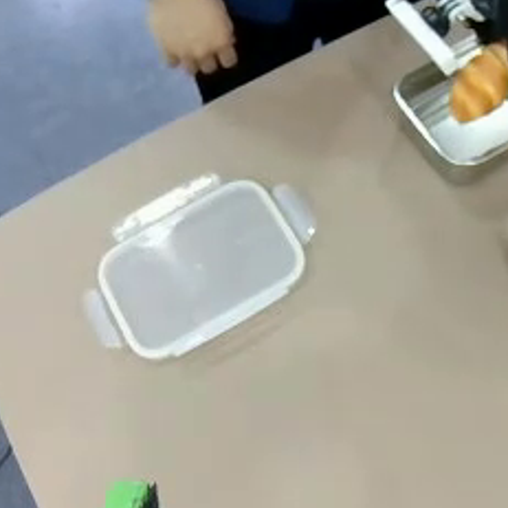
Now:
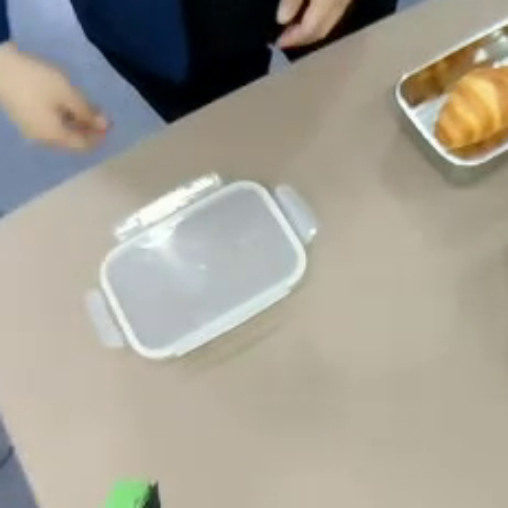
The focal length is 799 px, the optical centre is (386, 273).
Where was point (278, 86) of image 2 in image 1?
[276, 85]
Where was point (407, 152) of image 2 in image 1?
[406, 152]
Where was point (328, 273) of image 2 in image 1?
[327, 273]
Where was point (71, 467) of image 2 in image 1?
[69, 467]
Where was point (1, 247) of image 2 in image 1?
out of view
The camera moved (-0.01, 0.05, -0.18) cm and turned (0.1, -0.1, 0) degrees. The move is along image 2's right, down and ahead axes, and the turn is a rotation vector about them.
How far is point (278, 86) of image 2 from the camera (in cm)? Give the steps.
Match in image 1: (276, 85)
Lens distortion: too large to triangulate
Estimated depth ≈ 83.9 cm
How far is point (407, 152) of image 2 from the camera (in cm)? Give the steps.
Match in image 1: (406, 152)
Lens distortion: small
With the camera's turn undone = (406, 152) rotated by (-0.1, 0.1, 0) degrees = (407, 153)
Shift in y = 153 - 152 = 1 px, too small to triangulate
Estimated depth ≈ 80.5 cm
